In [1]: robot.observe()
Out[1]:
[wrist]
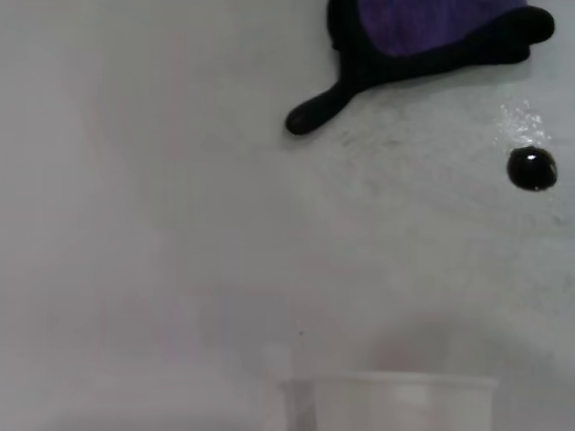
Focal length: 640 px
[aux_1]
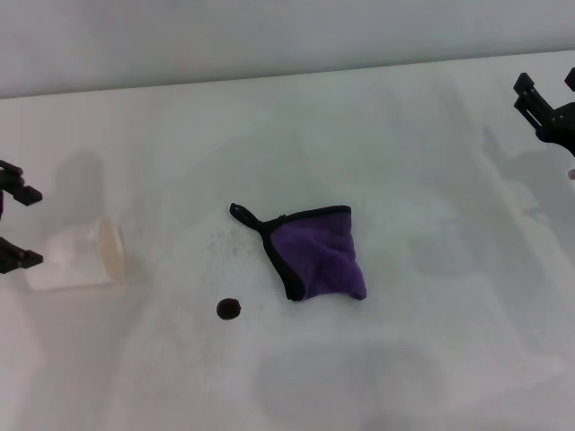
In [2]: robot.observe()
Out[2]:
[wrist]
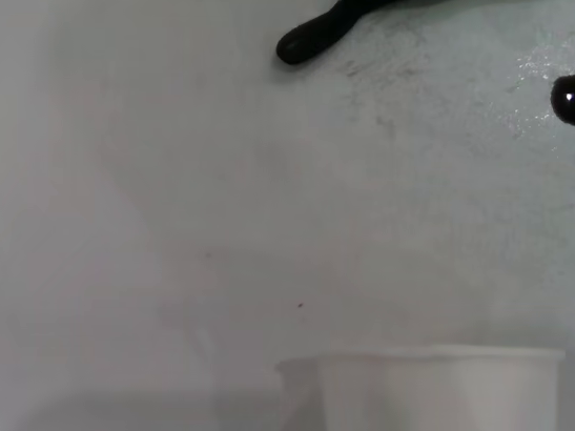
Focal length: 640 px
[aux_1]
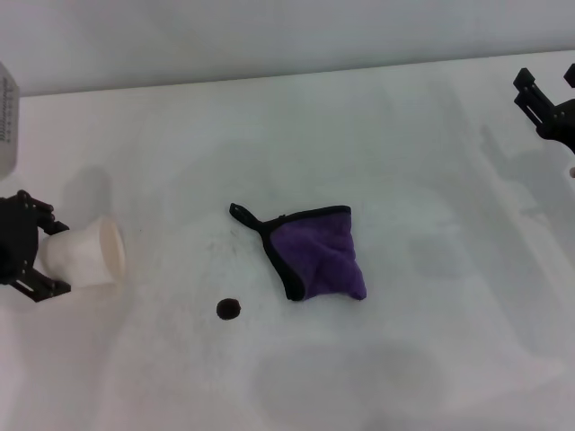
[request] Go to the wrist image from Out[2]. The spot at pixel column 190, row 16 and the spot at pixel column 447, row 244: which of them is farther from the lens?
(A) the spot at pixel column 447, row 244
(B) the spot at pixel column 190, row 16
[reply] (B)
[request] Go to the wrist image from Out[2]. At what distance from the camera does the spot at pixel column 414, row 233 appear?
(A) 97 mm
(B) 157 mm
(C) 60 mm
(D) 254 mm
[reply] (D)
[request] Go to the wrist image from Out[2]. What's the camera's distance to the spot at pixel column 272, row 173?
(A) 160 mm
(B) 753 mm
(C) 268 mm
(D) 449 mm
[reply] (C)
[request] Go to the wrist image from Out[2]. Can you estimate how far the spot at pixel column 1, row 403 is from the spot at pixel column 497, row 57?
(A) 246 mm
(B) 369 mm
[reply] (A)
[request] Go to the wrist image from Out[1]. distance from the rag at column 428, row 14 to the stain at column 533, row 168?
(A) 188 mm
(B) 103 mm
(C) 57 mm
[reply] (B)
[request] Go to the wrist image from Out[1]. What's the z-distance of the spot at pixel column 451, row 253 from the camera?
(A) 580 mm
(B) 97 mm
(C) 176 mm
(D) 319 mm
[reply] (D)
